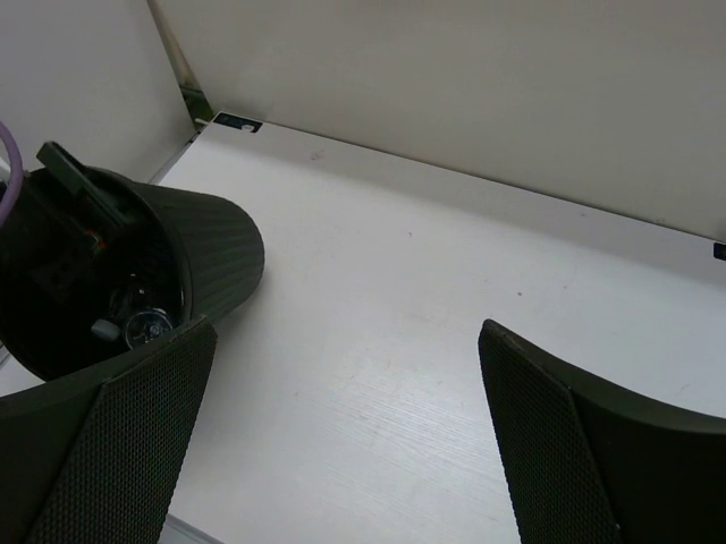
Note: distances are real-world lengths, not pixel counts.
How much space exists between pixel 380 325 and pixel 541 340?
23.9cm

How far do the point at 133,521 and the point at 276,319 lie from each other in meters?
0.61

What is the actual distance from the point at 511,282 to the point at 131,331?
539 millimetres

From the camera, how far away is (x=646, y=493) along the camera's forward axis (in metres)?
0.06

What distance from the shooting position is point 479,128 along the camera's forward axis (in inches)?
28.40

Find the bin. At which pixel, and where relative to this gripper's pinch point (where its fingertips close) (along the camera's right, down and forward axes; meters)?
(217,243), offset (-0.161, -0.057, 0.358)

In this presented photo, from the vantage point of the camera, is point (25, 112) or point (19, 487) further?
point (25, 112)

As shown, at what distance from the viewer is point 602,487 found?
0.239ft

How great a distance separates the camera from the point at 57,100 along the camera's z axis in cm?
68.9

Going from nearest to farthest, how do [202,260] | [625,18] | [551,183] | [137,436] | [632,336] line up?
[137,436] < [202,260] < [625,18] < [632,336] < [551,183]

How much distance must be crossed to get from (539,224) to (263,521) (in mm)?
618

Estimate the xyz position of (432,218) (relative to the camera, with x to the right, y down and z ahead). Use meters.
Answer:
(0.122, -0.107, 0.780)

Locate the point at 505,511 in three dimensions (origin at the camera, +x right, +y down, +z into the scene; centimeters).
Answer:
(17.6, 28.8, 54.4)

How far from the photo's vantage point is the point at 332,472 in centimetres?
58.1

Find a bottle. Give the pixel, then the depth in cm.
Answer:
(145, 329), 45.4 cm

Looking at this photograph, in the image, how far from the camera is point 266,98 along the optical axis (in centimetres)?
86.6

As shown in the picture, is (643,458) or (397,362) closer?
(643,458)

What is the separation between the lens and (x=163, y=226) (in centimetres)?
42.4

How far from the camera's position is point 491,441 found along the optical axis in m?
0.59
